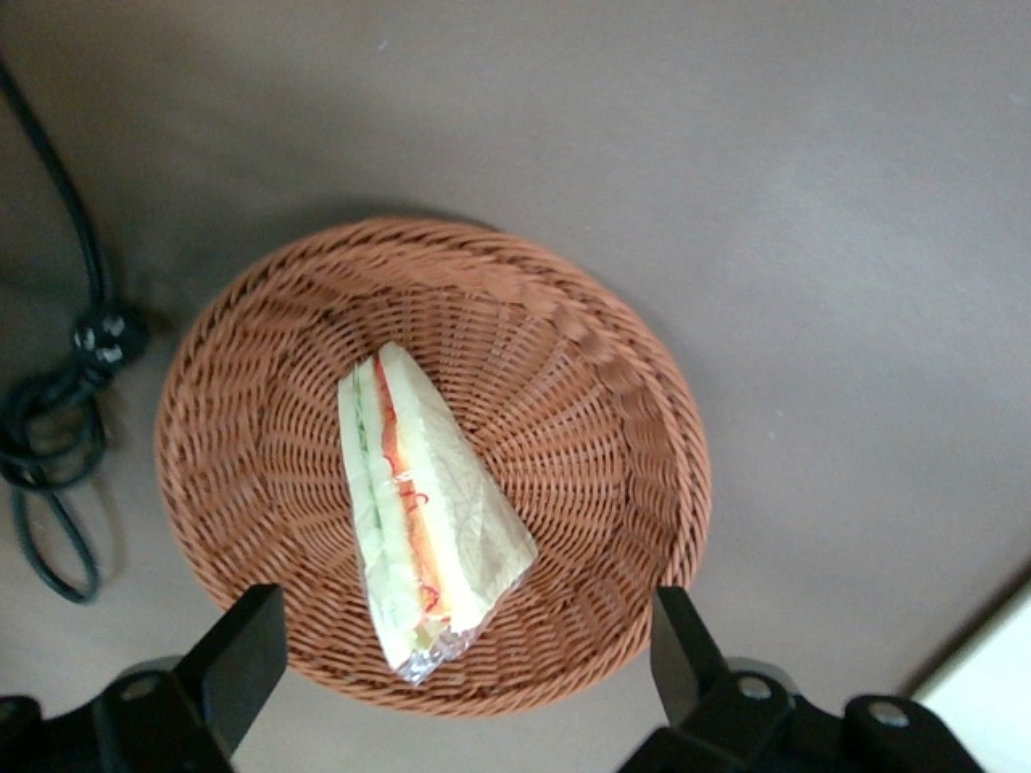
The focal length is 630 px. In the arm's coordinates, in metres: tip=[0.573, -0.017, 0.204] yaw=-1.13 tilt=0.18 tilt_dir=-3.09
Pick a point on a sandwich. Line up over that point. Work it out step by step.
Sandwich: pixel (421, 512)
Where the gripper would land: (518, 378)
Gap right in the picture ≈ -0.040 m
Gap up in the picture ≈ -0.038 m
Picture right, in the arm's axes = (cos(yaw), sin(yaw)) = (cos(-1.13), sin(-1.13)) = (0.427, -0.904)
Picture up, in the arm's axes = (-sin(yaw), cos(yaw)) = (0.904, 0.427)
Move = gap right × picture right + gap up × picture up = -0.040 × (0.427, -0.904) + (-0.038) × (0.904, 0.427) = (-0.051, 0.020) m
Target = tip + move = (0.573, -0.017) + (-0.051, 0.020) = (0.522, 0.003) m
Distance to move = √((-0.051)² + 0.020²) = 0.055 m
Lined up before moving (within 0.02 m)? 0.055 ≥ 0.02, so no
